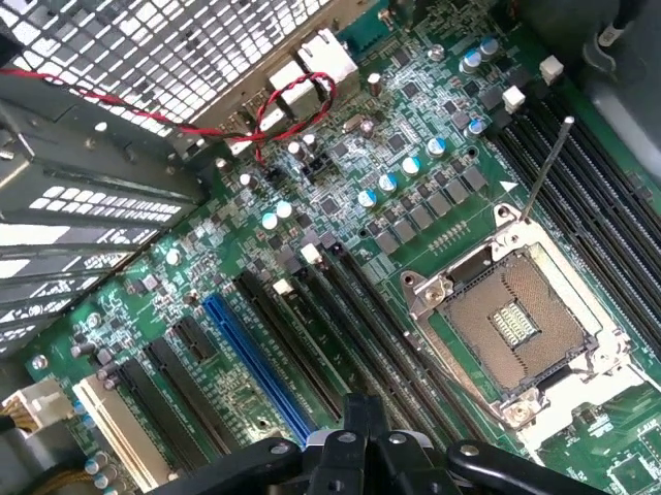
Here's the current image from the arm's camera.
Q: Checking: how far is the open processor socket at [516, 330] from my camera right now (cm)? Roughly is fine.
A: 20 centimetres
Q: Please estimate how far the surface at [461, 155] lies from the open processor socket at [516, 330]. Report lengths in cm. Roughly is fine.
A: 9 centimetres
Q: Depth of the surface at [616, 318] from the viewer (cm)? Roughly is fine.
A: 19 centimetres
